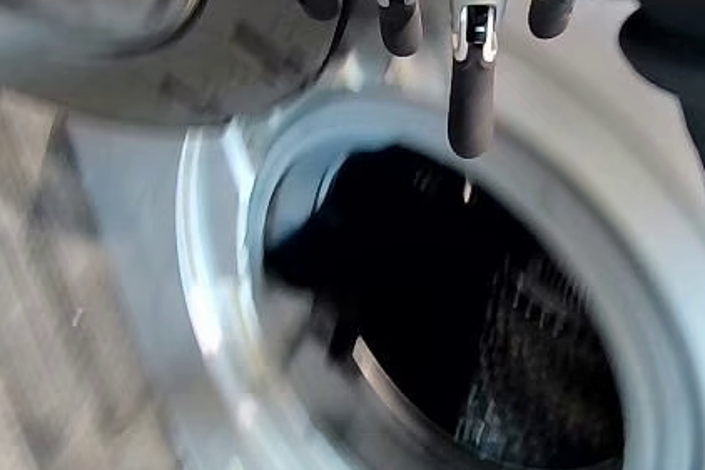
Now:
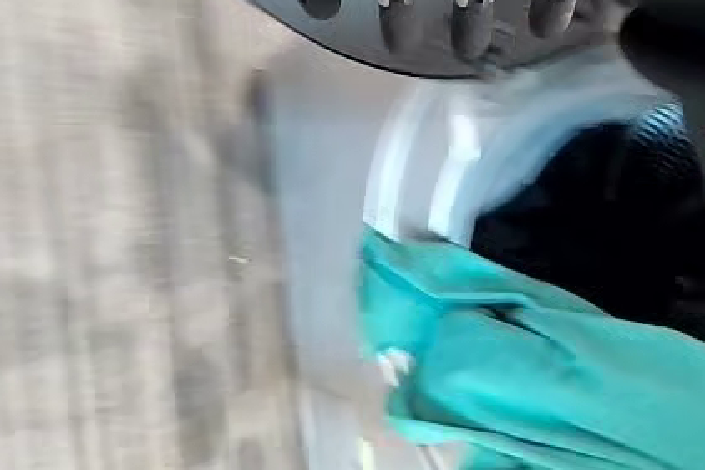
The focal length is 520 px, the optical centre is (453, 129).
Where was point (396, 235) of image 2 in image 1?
[201, 277]
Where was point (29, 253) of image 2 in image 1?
out of view
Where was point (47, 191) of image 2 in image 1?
out of view
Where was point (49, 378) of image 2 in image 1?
out of view
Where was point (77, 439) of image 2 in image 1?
out of view
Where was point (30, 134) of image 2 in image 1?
out of view
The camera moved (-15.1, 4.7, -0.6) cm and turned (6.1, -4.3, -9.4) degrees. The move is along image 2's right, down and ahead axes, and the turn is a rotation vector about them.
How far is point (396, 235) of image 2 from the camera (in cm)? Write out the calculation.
Same point in image 1: (201, 277)
Lens distortion: small
Without the rotation = (201, 277) rotated by (-6.1, 4.3, 9.4) degrees = (215, 292)
Disparity in x = 215 − 396 = -181 px
Pixels from centre = 215 − 453 = -238 px
Depth = (focal length × move right − pixels from centre × move ahead) / disparity = (520 × (-15.1) − (-238) × (-0.6)) / (-181) = (-7852 − 142.8) / (-181) = -7994.8 / (-181) = 44.2 cm
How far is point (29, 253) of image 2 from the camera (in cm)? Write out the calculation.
Same point in image 1: out of view, so can't triangulate
Estimated depth ≈ 43.0 cm
